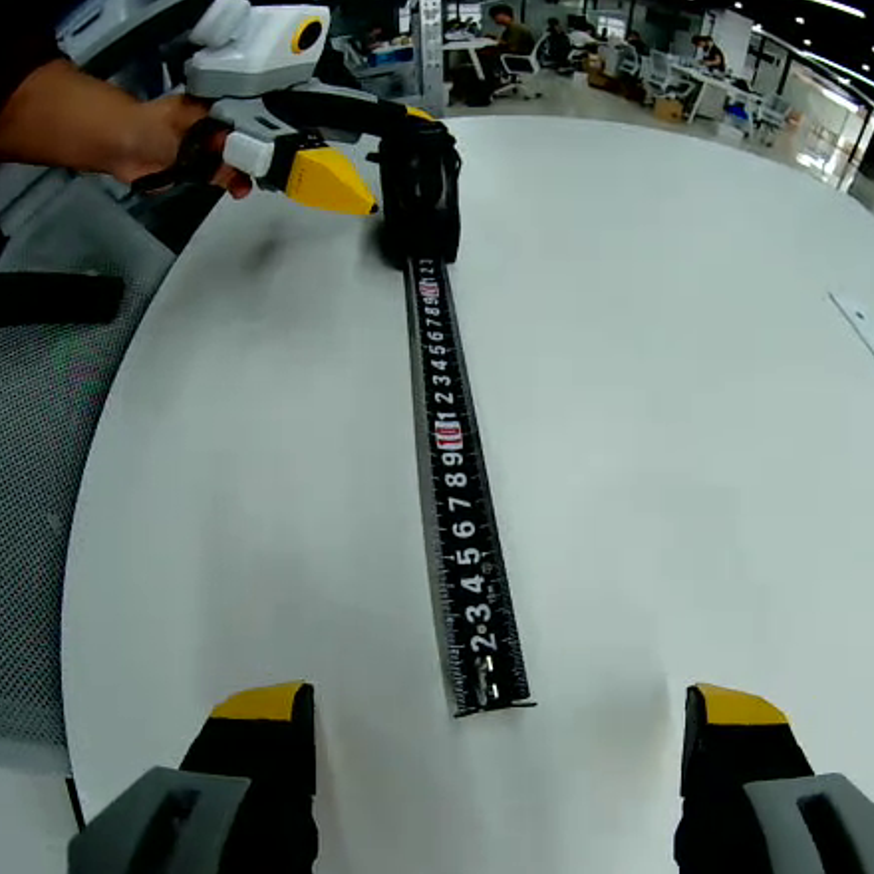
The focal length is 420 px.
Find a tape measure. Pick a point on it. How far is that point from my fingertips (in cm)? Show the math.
Where the fingertips would meet: pixel (513, 673), depth ≈ 12.5 cm
Tape measure: pixel (483, 662), depth ≈ 12.5 cm
Forward = object depth - fingertip depth = 12.5 - 12.5 = 0.0 cm
Right of the fingertips ≈ -0.9 cm
Down from the fingertips ≈ -0.4 cm
Distance = sqrt(forward^2 + right^2 + down^2) = sqrt(0.0^2 + (-0.9)^2 + (-0.4)^2) = 1.0 cm
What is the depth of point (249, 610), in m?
0.141
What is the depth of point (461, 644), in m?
0.127
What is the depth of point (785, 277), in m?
0.257
